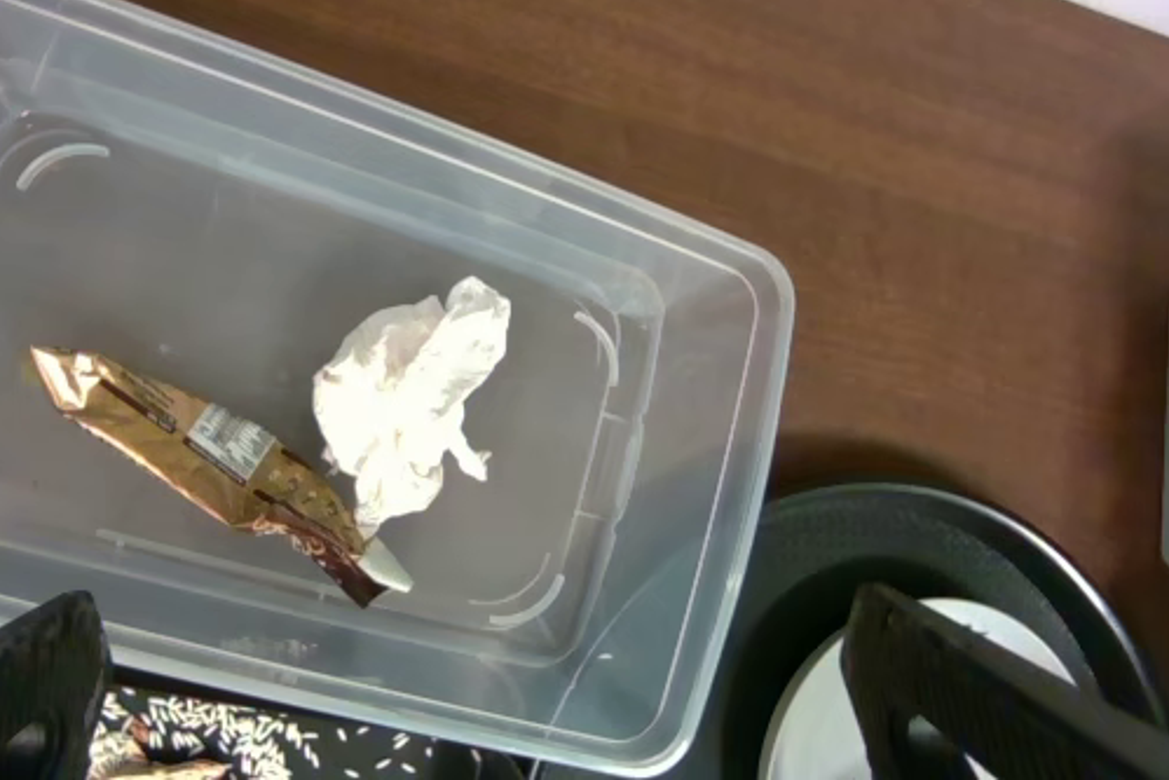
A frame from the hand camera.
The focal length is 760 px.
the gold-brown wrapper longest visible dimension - 16.3 centimeters.
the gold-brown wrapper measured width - 3.7 centimeters.
